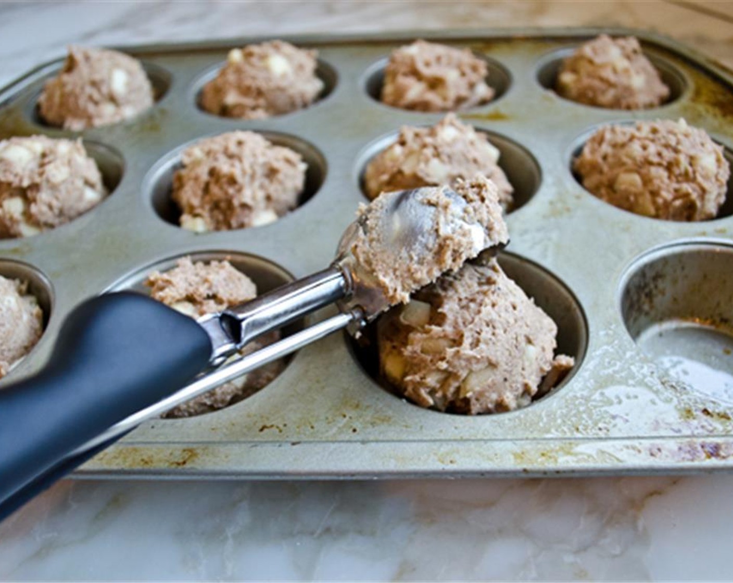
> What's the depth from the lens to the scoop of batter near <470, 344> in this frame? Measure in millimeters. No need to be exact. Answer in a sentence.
It's 320 millimetres away.
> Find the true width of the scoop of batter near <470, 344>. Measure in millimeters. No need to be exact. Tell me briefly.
Close to 59 millimetres.
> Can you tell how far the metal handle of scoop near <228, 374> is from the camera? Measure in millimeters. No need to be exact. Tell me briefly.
Somewhere near 278 millimetres.
